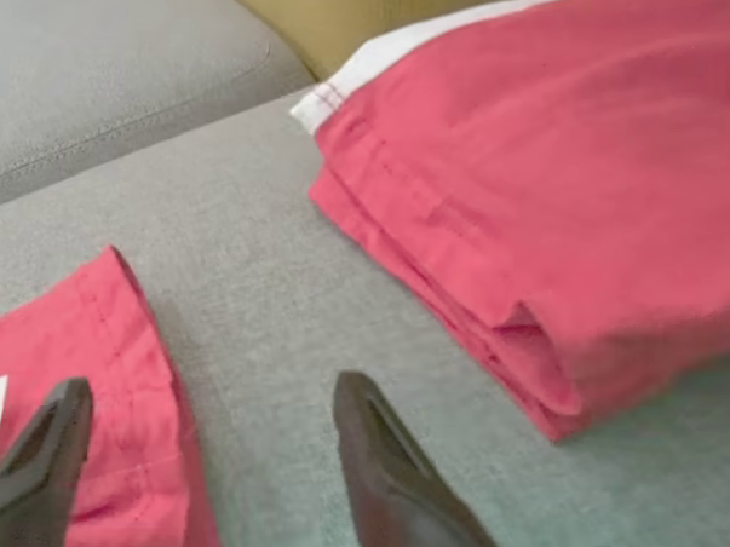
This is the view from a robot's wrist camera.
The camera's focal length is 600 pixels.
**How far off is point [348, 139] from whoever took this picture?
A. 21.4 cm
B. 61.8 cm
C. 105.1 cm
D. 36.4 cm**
A

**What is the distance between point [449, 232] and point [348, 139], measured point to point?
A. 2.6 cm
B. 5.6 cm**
B

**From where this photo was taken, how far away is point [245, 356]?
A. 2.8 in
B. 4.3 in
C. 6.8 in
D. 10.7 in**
C

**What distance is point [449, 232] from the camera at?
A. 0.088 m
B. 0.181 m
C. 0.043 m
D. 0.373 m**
B

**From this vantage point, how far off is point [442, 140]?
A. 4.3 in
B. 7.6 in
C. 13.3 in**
B

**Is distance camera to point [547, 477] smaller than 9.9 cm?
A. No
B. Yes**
A

